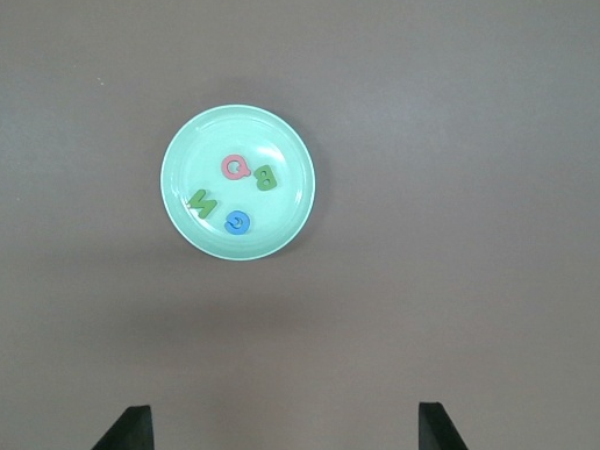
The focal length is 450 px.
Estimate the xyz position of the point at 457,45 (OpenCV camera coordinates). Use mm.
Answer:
(200, -227, 573)

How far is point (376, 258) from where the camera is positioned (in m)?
0.61

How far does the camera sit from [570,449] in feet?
2.06

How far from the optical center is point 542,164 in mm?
584

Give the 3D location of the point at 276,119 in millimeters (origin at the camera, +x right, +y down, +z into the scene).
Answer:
(-29, -132, 572)

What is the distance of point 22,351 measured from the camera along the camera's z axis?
65.3 centimetres

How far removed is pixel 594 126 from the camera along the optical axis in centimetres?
57.5

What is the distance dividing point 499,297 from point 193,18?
548 mm

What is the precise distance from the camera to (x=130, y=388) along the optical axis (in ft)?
2.14

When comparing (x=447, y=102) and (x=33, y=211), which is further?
(x=33, y=211)

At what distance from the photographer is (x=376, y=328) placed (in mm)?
622

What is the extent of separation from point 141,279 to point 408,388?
409 mm

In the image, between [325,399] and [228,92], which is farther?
[325,399]

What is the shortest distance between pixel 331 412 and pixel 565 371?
0.34 metres

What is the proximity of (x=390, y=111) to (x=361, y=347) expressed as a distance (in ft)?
1.06

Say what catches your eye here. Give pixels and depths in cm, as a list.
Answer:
- green plate (285, 213): 60.5 cm

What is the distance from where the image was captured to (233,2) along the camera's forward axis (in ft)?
1.91
